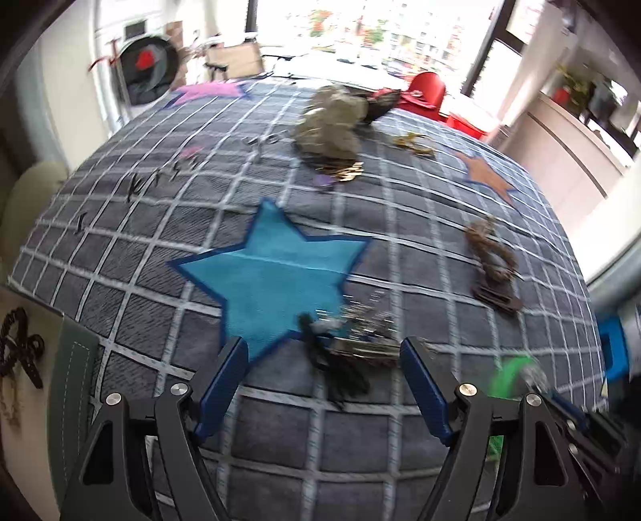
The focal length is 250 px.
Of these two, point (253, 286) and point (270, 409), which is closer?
point (270, 409)

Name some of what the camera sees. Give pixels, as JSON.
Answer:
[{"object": "green bangle", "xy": [509, 381]}, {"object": "tray", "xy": [76, 381]}]

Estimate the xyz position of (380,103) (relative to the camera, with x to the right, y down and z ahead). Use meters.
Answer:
(0.069, -0.207, 0.242)

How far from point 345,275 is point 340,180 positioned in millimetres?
96

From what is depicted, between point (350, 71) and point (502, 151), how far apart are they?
1355mm

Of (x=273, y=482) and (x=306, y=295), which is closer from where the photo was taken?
(x=273, y=482)

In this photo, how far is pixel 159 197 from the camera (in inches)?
6.55

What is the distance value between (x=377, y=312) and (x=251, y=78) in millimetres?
1665

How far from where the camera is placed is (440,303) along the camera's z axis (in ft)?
0.509

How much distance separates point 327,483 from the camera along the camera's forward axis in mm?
90

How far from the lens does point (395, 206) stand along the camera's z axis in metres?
0.198

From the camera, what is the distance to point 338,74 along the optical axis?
1463 millimetres

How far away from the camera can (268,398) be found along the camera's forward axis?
0.110 m

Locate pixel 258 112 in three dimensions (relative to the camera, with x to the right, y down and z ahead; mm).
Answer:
(-85, -215, 269)

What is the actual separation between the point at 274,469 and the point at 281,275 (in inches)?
4.32

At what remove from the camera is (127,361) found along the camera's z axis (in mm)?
102

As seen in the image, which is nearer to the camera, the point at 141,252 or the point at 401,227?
the point at 141,252

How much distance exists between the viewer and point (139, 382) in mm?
98
